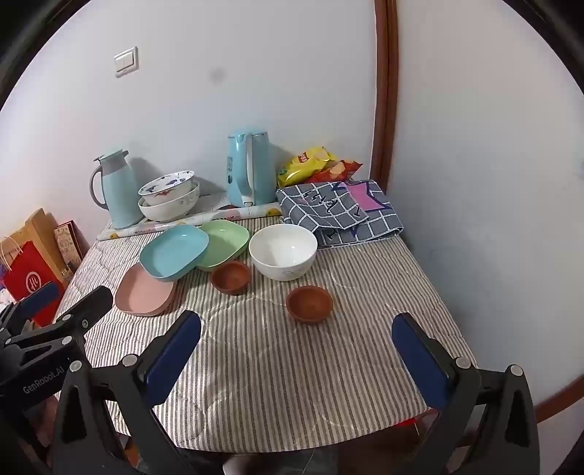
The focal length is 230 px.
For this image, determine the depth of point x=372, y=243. 49.0 centimetres
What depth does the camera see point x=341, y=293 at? 38.5 centimetres
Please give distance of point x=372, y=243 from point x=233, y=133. 44.5 centimetres
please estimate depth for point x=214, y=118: 55.6 centimetres
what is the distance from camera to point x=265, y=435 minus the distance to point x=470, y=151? -12.4 centimetres
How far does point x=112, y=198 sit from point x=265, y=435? 69.8 centimetres
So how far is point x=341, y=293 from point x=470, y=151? 40.5 centimetres
